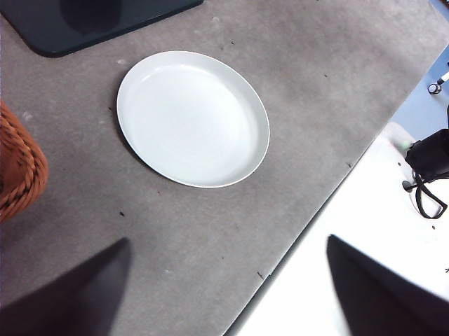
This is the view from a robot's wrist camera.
the plate measured width: 18.8 cm.
nearer the camera, the wicker basket or the plate: The wicker basket.
